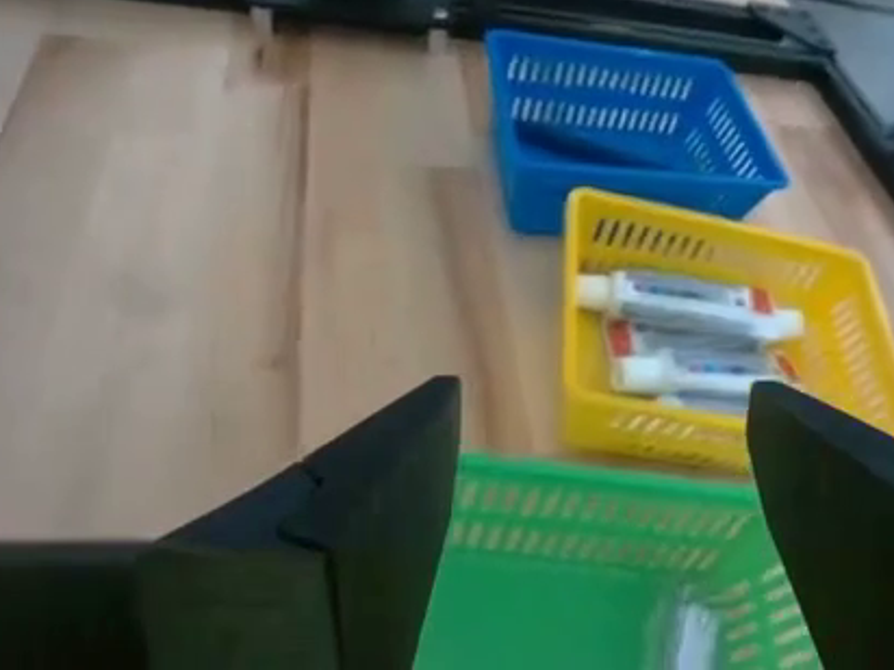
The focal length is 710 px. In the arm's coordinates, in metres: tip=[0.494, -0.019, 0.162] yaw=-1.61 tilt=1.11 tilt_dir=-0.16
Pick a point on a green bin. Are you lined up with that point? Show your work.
Green bin: at (580, 562)
Where the gripper would land, going straight down: below the picture
Error right in the picture ≈ 0.041 m
Error up in the picture ≈ 0.042 m
Picture right, in the arm's axes = (cos(yaw), sin(yaw)) = (cos(-1.61), sin(-1.61)) = (-0.039, -0.999)
Picture up, in the arm's axes = (-sin(yaw), cos(yaw)) = (0.999, -0.039)
Move = error right × picture right + error up × picture up = 0.041 × (-0.039, -0.999) + 0.042 × (0.999, -0.039) = (0.040, -0.043) m
New position = tip + move = (0.494, -0.019) + (0.040, -0.043) = (0.534, -0.062) m
Length of the move = √(0.040² + (-0.043)²) = 0.059 m
Lined up (within 0.02 m)? 0.059 ≥ 0.02, so no
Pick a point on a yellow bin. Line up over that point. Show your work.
Yellow bin: at (688, 332)
Where the gripper would land, going straight down: below the picture
Error right in the picture ≈ 0.093 m
Error up in the picture ≈ 0.151 m
Picture right, in the arm's axes = (cos(yaw), sin(yaw)) = (cos(-1.61), sin(-1.61)) = (-0.039, -0.999)
Picture up, in the arm's axes = (-sin(yaw), cos(yaw)) = (0.999, -0.039)
Move = error right × picture right + error up × picture up = 0.093 × (-0.039, -0.999) + 0.151 × (0.999, -0.039) = (0.147, -0.099) m
New position = tip + move = (0.494, -0.019) + (0.147, -0.099) = (0.641, -0.118) m
Length of the move = √(0.147² + (-0.099)²) = 0.177 m
Already lined up (within 0.02 m)? 0.177 ≥ 0.02, so no
